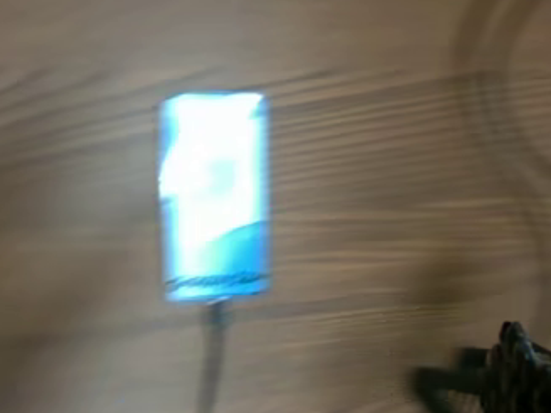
Lateral shift needed to align the end effector with the phone at 211,132? (in centimetres) Use signs: + is left. +1.8
How far is it, along the gripper's heading, from the fingertips to the phone at 211,132? (in centimetres) 32.3
